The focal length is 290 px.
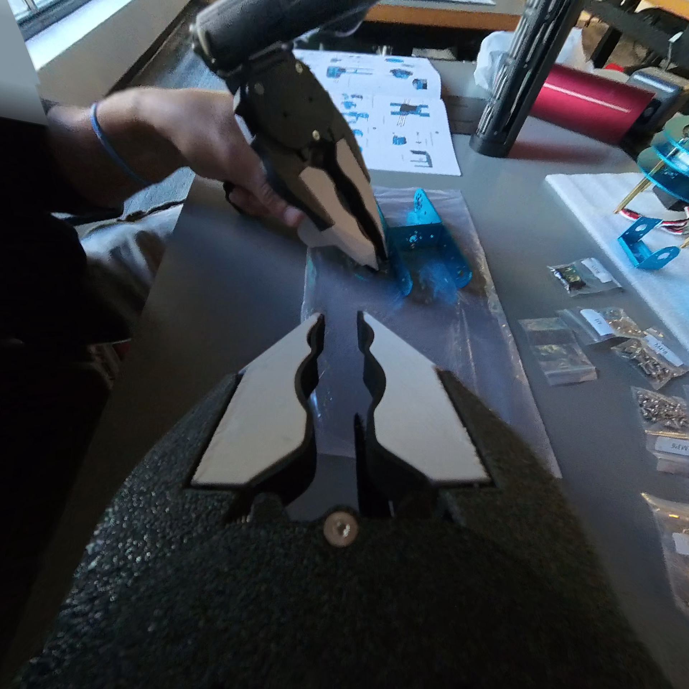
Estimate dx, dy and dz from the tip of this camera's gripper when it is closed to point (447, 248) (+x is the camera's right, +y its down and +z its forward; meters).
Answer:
(0.098, -0.075, 0.121)

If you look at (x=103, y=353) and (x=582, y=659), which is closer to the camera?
(x=582, y=659)

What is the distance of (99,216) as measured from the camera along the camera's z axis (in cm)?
42.7

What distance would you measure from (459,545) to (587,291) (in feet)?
1.013

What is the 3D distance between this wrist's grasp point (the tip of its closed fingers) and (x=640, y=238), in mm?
352

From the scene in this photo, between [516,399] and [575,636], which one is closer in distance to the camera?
[575,636]

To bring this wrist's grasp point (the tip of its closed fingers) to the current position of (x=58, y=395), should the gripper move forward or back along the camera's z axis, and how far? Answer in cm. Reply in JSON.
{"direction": "forward", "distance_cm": 6.0}

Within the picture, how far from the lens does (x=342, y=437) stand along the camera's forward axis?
0.189 m

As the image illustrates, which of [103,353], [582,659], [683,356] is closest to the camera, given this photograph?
[582,659]

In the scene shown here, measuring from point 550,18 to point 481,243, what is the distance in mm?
224

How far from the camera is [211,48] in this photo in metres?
0.173

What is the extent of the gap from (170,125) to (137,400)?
21.7 centimetres

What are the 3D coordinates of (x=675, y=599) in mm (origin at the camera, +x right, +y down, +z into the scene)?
(176, 135, 154)

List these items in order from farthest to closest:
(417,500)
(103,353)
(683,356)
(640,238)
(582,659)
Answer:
(103,353) > (640,238) > (683,356) > (417,500) > (582,659)

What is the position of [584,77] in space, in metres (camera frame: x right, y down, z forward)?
(0.330, -0.366, 0.397)

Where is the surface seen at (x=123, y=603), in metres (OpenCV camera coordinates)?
(-0.033, 0.039, 0.043)

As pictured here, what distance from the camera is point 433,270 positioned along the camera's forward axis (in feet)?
0.894

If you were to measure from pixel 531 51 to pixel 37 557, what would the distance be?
630 millimetres

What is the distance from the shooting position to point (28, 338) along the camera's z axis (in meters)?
0.309

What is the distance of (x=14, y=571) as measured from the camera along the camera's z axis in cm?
20.5

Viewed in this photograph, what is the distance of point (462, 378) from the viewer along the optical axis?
0.709ft

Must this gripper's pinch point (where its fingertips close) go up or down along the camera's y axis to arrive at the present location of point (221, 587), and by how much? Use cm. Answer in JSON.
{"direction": "down", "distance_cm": 5.3}

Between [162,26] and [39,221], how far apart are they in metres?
3.833

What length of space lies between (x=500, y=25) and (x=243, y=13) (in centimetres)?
107.3

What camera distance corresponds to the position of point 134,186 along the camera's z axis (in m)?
0.292

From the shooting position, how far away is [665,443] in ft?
0.643
